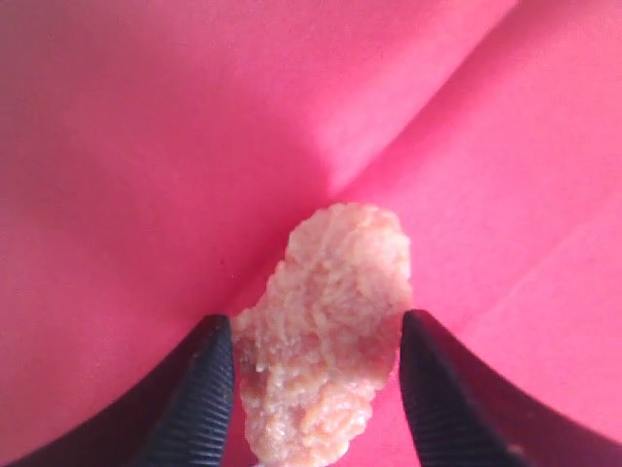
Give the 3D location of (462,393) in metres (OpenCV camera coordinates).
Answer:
(0.025, 0.030, 0.080)

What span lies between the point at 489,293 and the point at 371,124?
0.061 metres

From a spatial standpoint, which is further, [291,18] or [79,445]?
[291,18]

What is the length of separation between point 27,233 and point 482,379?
4.83 inches

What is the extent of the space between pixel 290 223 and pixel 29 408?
9.4 centimetres

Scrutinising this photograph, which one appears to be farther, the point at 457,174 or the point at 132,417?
the point at 457,174

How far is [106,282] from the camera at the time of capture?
138mm

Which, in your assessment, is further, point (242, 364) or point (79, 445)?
point (242, 364)

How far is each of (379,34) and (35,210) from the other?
0.107m

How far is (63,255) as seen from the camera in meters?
0.136

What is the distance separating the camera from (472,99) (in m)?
0.134

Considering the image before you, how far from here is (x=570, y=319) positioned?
14.4cm

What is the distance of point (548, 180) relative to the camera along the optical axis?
13.7cm

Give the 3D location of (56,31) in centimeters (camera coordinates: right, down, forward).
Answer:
(-6.7, -4.9, 12.9)

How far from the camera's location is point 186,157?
13.4 centimetres

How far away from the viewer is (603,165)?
13.7 centimetres

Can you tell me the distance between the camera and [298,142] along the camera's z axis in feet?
0.441

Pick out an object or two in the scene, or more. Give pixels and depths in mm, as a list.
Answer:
- fried nugget (326, 322): 116 mm
